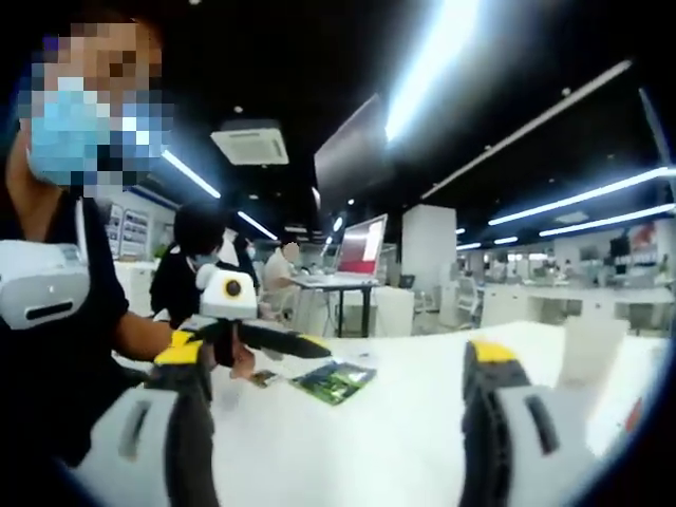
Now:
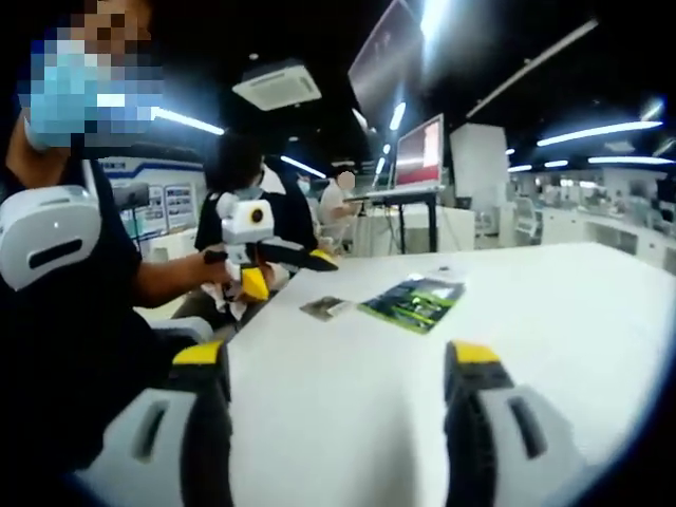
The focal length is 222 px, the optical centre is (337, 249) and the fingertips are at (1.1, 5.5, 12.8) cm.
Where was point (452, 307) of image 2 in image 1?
[362, 388]
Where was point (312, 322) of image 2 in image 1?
[252, 388]
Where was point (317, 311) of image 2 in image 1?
[257, 380]
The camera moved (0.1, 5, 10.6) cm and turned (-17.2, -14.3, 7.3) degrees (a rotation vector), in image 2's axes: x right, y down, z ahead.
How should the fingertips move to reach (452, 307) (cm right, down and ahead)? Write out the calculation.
Match in image 1: (362, 388)
Lens distortion: too large to triangulate
Estimated depth ≈ 27.8 cm
Right of the camera ≈ 16.4 cm
Down from the camera ≈ 8.2 cm
From the fingertips = (right, down, depth) - fingertips = (16.4, 8.2, 27.8) - (1.1, 5.5, 12.8) = (15.3, 2.7, 15.0) cm
Between the fingers? no
